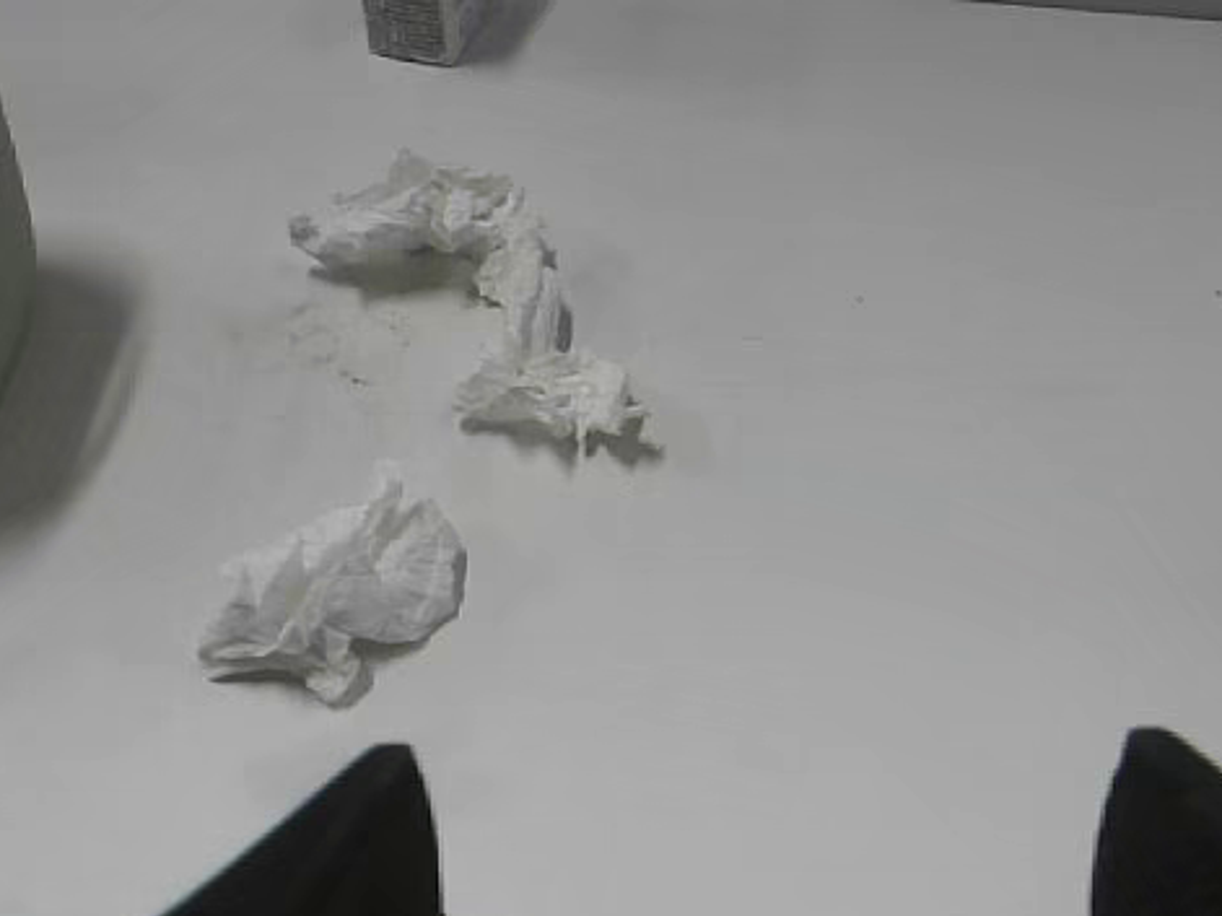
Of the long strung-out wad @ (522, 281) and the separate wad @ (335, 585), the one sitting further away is the long strung-out wad.
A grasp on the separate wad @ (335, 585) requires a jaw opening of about 1.7 in.
